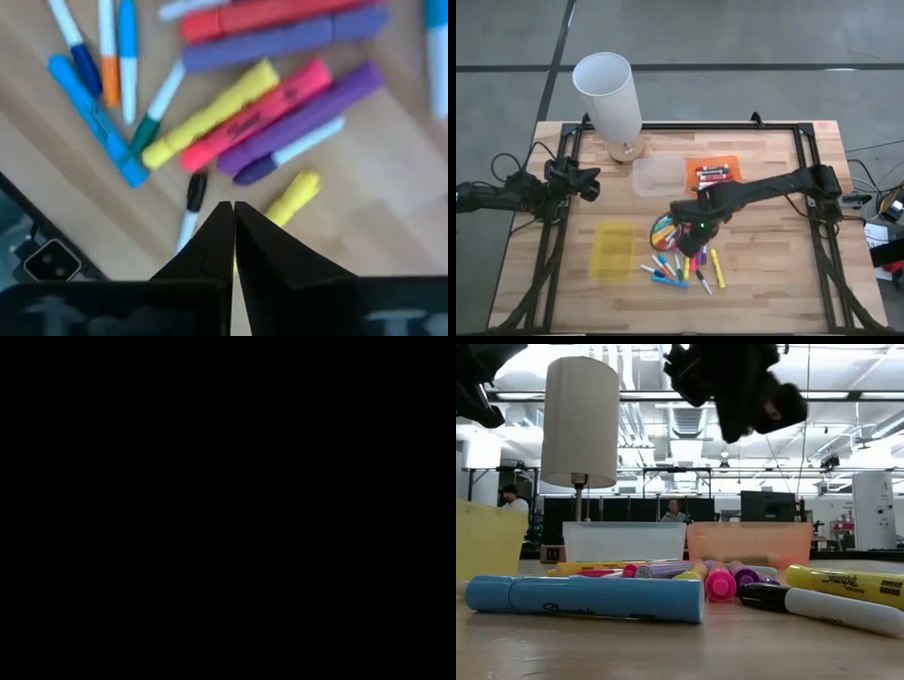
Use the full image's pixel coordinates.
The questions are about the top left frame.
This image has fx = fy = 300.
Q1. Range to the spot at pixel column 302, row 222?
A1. Approx. 24.3 cm

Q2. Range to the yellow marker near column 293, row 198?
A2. Approx. 22.0 cm

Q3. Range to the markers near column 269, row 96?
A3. Approx. 19.7 cm

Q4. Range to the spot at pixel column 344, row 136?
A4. Approx. 20.9 cm

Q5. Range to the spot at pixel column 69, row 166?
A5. Approx. 28.1 cm

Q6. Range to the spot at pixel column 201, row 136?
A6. Approx. 22.1 cm

